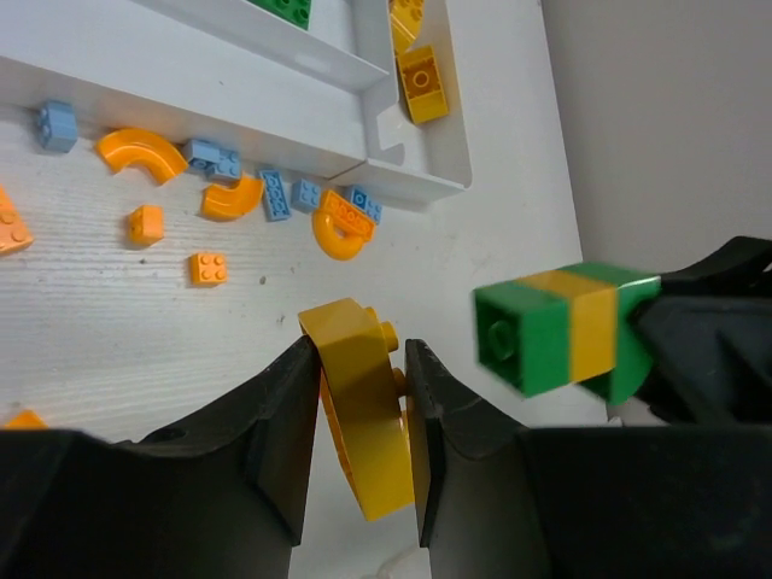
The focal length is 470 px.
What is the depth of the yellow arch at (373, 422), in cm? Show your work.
Real size: about 7.1 cm
Endpoints: (340, 301), (398, 509)
Apparent size = sqrt((398 - 340)^2 + (509 - 301)^2) = 216 px
Distance = focal length * real size / apparent size = 470 * 7.1 / 216 = 15.4 cm
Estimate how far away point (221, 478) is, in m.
0.06
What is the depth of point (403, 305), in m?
0.38
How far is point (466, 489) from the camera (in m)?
0.06
